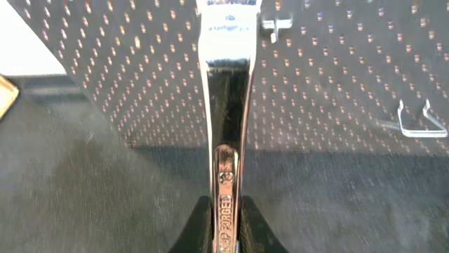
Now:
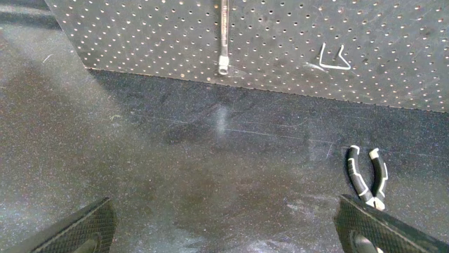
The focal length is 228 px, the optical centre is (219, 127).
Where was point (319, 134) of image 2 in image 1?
[406, 206]
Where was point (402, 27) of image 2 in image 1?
out of view
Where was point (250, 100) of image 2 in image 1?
[307, 166]
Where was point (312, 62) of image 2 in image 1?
[385, 122]
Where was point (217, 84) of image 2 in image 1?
[267, 150]
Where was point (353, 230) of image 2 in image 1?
on the gripper
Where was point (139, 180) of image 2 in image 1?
out of view
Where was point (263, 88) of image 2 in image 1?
[321, 150]
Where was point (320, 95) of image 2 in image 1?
[395, 152]
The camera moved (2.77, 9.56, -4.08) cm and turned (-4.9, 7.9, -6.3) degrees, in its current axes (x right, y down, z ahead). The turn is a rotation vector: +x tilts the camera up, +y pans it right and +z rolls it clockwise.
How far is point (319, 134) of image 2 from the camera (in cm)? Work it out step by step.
Same point in image 1: (406, 206)
Lens distortion: small
Corrected for the turn = (406, 206) rotated by (4.9, -7.9, 6.3) degrees = (347, 195)
Disparity in y = 195 - 134 = 61 px
Pixels from centre = 195 - 127 = 68 px
Depth = (focal length * move down - pixels from centre * move ahead) / disparity = (228 * 9.56 - 68 * (-4.08)) / 61 = (2179.68 - (-277.44)) / 61 = 2457.12 / 61 = 40.3 cm
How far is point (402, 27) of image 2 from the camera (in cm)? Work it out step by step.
Same point in image 1: out of view, so can't triangulate
Depth by eye ≈ 30.9 cm
